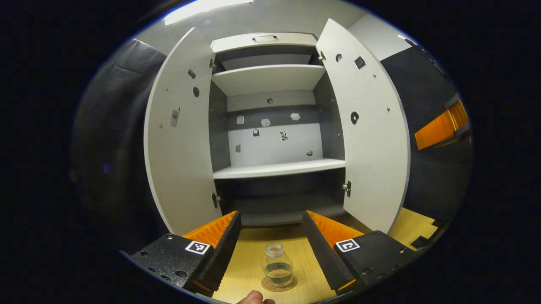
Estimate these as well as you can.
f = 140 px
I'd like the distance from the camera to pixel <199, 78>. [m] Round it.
0.34 m
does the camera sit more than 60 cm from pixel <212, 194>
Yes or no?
no
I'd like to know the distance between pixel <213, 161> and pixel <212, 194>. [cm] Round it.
14 cm
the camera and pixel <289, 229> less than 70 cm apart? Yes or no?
yes
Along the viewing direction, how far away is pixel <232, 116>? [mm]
675 mm
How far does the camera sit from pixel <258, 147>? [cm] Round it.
68 cm
